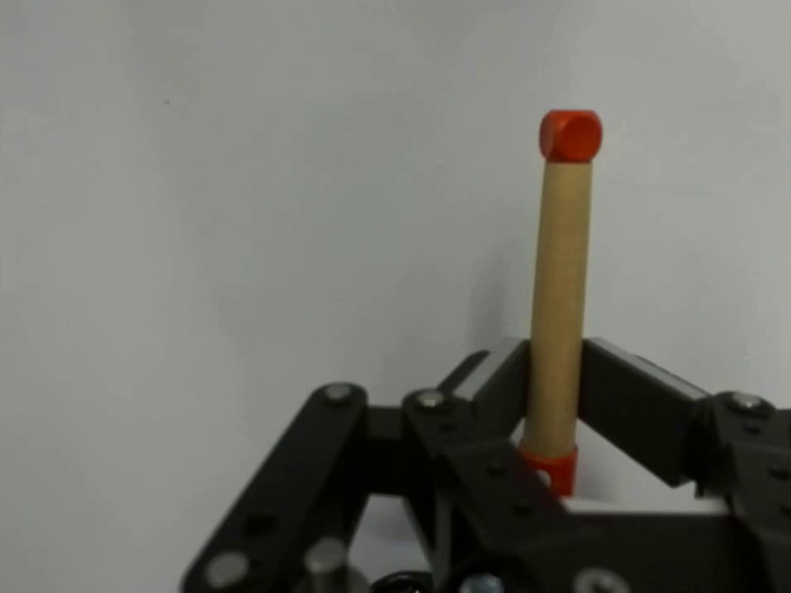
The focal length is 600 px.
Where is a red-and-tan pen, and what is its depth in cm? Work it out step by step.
Location: (559, 300)
Edge pixels: (532, 301), (584, 304)
Span in pixels = √((584 − 532)² + (304 − 301)²) = 52 px
Physical span ≈ 1.3 cm
Depth = focal length × physical span ÷ span in pixels = 600 × 1.3 ÷ 52 = 15.0 cm
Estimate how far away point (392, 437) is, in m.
0.116
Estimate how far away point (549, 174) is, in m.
0.144
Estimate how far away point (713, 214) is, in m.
0.187
